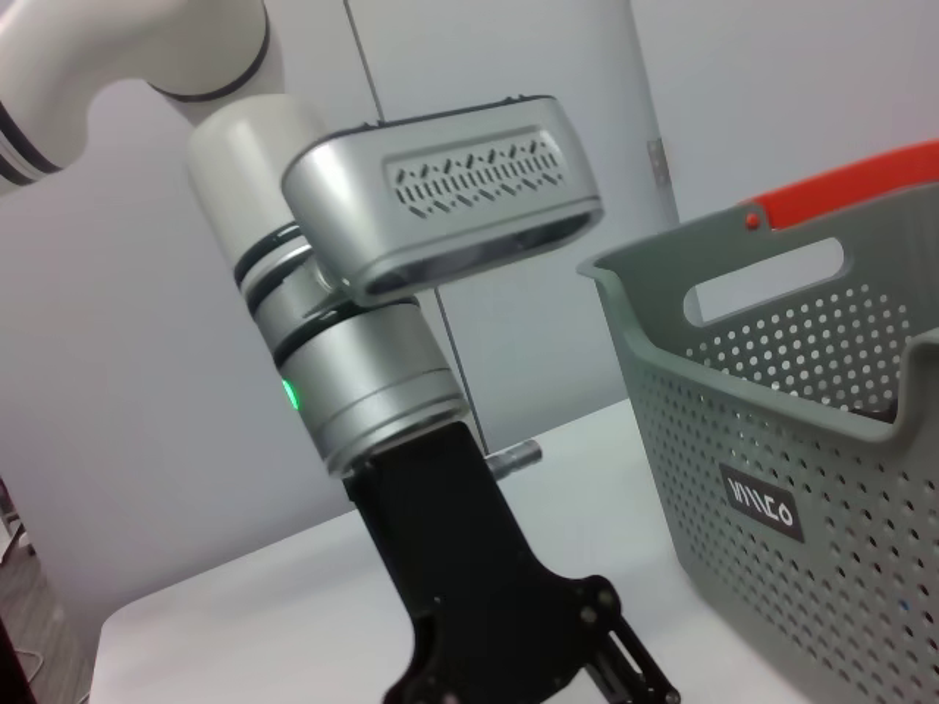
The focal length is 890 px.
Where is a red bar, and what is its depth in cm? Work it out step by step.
Position in the image: (851, 191)
Edge pixels: (844, 166), (856, 203)
Apparent size = √((856 - 844)² + (203 - 166)²) = 39 px
Actual size ≈ 2.4 cm
Depth = focal length · actual size / apparent size = 890 · 2.4 / 39 = 54.8 cm
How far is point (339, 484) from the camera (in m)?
0.872
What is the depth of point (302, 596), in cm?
70.0
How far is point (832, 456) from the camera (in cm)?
31.0
